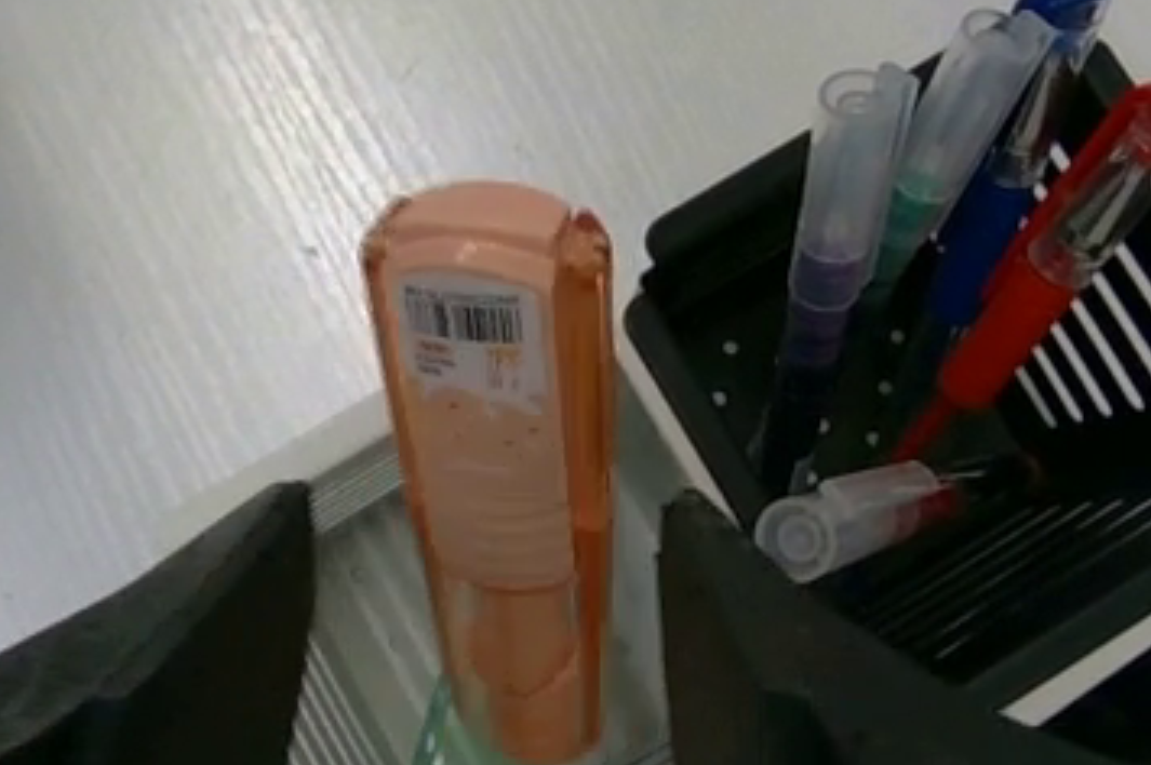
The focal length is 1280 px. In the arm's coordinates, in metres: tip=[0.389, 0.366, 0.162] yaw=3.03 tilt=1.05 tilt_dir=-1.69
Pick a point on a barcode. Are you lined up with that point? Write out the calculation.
Barcode: at (432, 316)
Spot straight below the gripper: (480, 517)
Gap right in the image ≈ -0.003 m
Gap up in the image ≈ 0.017 m
Image right, in the arm's axes = (cos(yaw), sin(yaw)) = (cos(3.03), sin(3.03)) = (-0.994, 0.111)
Image up, in the arm's axes = (-sin(yaw), cos(yaw)) = (-0.111, -0.994)
Move = gap right · image right + gap up · image up = -0.003 · (-0.994, 0.111) + 0.017 · (-0.111, -0.994) = (0.001, -0.017) m
Goal = tip + move = (0.389, 0.366) + (0.001, -0.017) = (0.390, 0.349) m
Length of the move = √(0.001² + (-0.017)²) = 0.017 m
Lined up (within 0.02 m)? 0.017 < 0.02, so yes
